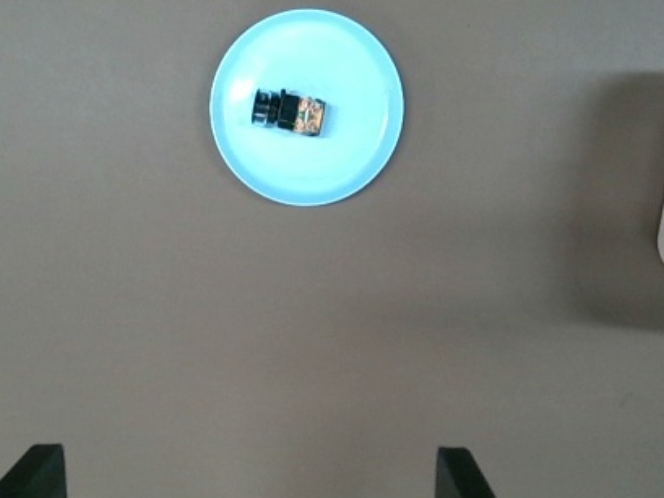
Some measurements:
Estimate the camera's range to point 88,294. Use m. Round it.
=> 0.64m.
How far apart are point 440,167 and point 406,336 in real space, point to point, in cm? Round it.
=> 18cm.
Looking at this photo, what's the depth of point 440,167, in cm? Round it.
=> 64cm.
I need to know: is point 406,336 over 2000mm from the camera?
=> Nope.
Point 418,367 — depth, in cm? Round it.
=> 67cm.
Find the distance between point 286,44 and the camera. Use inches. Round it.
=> 24in.
